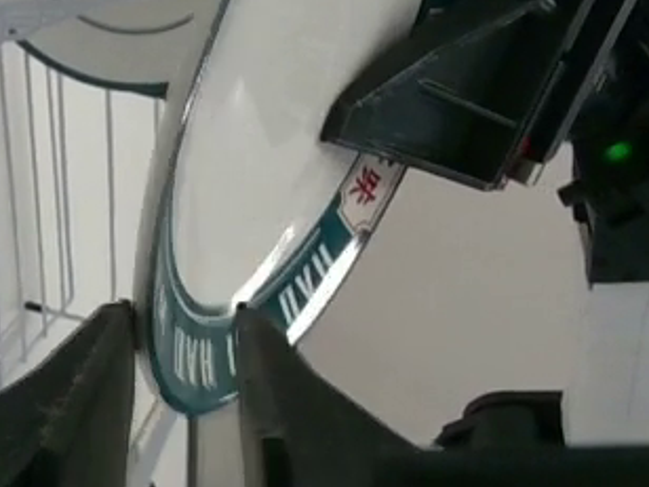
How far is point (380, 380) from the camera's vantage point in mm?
1171

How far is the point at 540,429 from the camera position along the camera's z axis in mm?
579

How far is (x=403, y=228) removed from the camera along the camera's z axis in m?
1.11

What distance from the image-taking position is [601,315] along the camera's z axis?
17.60 inches

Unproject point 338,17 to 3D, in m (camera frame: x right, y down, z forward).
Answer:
(0.003, -0.058, 0.212)

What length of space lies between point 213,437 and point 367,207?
908 millimetres

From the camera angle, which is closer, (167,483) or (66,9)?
(66,9)

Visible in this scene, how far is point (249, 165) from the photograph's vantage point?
201mm

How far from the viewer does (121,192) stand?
697 millimetres

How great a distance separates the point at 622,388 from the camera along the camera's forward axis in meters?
0.48

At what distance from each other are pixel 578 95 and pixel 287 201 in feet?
0.39

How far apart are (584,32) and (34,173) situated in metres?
0.34

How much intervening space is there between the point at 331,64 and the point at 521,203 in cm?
91.1

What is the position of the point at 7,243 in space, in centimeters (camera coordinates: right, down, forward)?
(-19.0, 0.0, 47.6)

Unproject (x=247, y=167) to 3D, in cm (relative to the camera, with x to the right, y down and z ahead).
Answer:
(-1.9, -1.9, 20.0)

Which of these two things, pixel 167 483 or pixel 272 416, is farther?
pixel 167 483

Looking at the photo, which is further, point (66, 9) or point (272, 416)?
point (66, 9)

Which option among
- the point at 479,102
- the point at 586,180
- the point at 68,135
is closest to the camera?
the point at 479,102

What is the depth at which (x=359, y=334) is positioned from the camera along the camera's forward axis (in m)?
1.15

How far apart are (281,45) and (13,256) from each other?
1.144ft

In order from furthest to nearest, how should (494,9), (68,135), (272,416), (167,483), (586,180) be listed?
(167,483) > (68,135) > (586,180) > (494,9) > (272,416)

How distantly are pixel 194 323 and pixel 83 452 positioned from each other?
9.4 centimetres

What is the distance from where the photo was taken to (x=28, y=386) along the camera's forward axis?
0.10 metres
